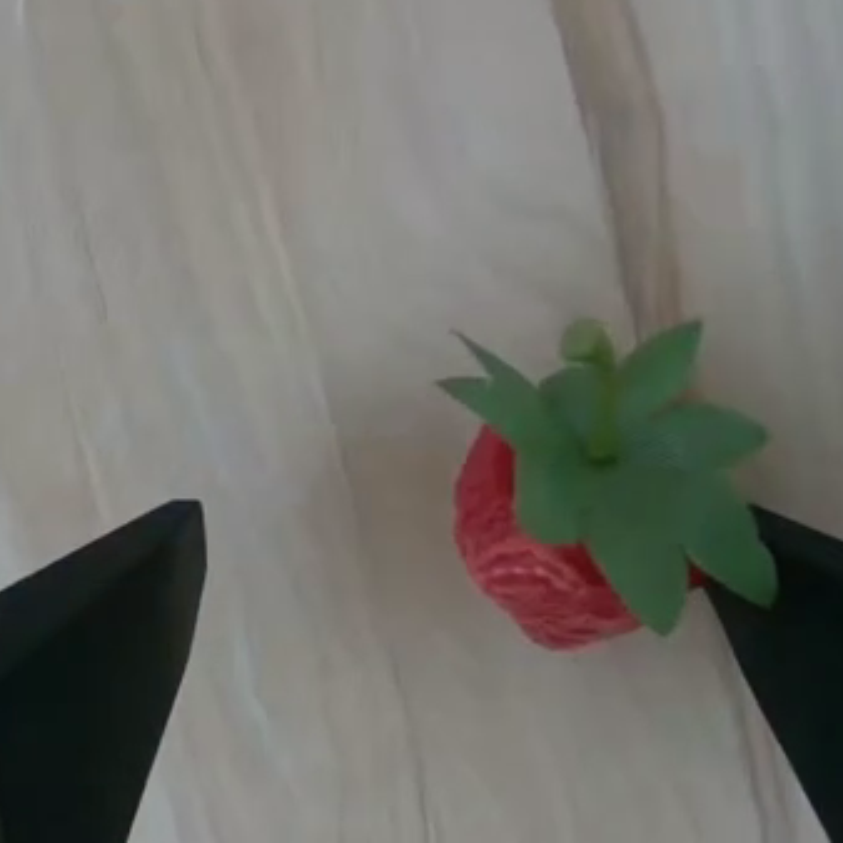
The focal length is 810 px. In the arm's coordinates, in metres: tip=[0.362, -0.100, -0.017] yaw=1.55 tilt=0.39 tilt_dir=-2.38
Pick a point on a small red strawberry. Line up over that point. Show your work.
Small red strawberry: at (599, 505)
Spot straight below the gripper: (468, 542)
Offset right in the image ≈ 0.019 m
Offset up in the image ≈ 0.011 m
Image right, in the arm's axes = (cos(yaw), sin(yaw)) = (cos(1.55), sin(1.55)) = (0.021, 1.000)
Image up, in the arm's axes = (-sin(yaw), cos(yaw)) = (-1.000, 0.021)
Move = offset right × image right + offset up × image up = 0.019 × (0.021, 1.000) + 0.011 × (-1.000, 0.021) = (-0.011, 0.019) m
Goal = tip + move = (0.362, -0.100) + (-0.011, 0.019) = (0.351, -0.081) m
Length of the move = √((-0.011)² + 0.019²) = 0.022 m
Lined up already (within 0.02 m)? 0.022 ≥ 0.02, so no
